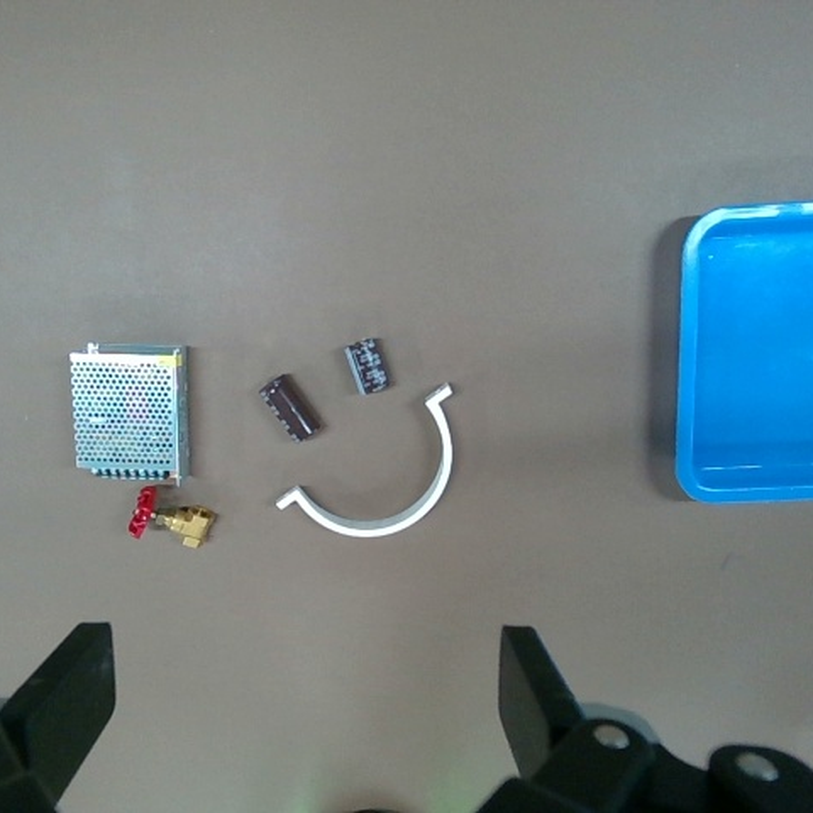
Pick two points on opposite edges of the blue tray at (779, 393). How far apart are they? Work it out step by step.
True span: about 26.1 cm
Edges: (779, 205), (779, 498)
Span in the image = 498 - 205 = 293 px
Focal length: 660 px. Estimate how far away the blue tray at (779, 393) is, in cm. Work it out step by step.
Distance from the camera = focal length * true span / span in the image = 660 * 26.1 / 293 = 58.8 cm
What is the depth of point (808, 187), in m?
0.578
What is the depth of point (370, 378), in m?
0.603
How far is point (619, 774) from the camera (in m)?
0.095
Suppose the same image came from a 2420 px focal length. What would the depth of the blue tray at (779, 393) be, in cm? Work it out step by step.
Distance from the camera = focal length * true span / span in the image = 2420 * 26.1 / 293 = 215.6 cm
